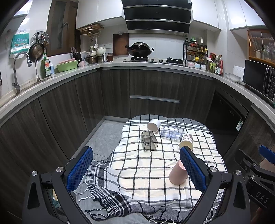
Depth reading at the pink cup at (x=177, y=174)? In mm, please. Digits only.
313

Between the spot at pixel (x=98, y=42) and the spot at pixel (x=200, y=164), which is further from where the shot was taken?
spot at pixel (x=98, y=42)

The grey fringed cloth at (x=109, y=195) or the spot at pixel (x=135, y=84): which one is nearer the camera?
grey fringed cloth at (x=109, y=195)

please estimate depth for the spot at pixel (x=131, y=201)
In mm, please. Digits only.
236

What's the distance from my viewpoint to the spot at pixel (x=174, y=185)? In mm, please. Digits only.
334

